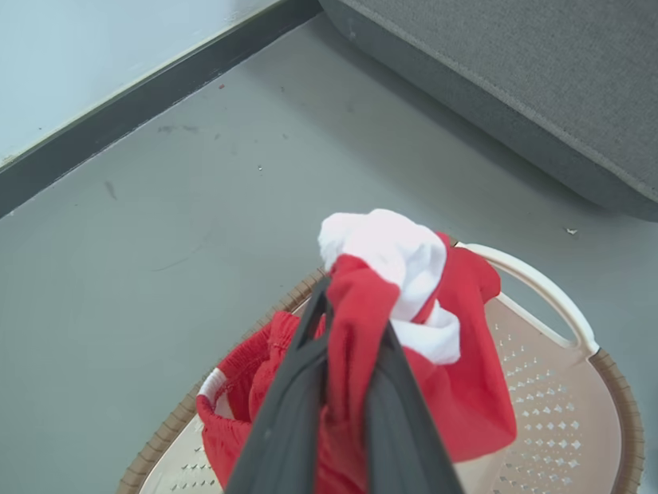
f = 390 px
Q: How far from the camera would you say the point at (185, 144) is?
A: Looks like 494 mm.
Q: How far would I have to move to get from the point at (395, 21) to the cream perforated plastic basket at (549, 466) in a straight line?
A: It's about 430 mm.
